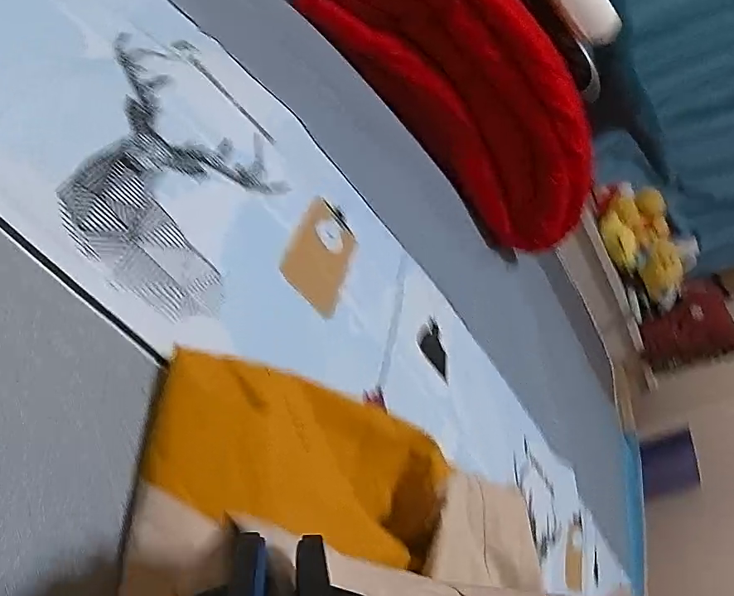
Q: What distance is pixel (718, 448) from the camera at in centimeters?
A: 135.0 cm
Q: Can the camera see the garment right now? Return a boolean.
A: true
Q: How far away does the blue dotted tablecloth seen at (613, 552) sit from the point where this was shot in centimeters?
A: I can't find the blue dotted tablecloth in this picture.
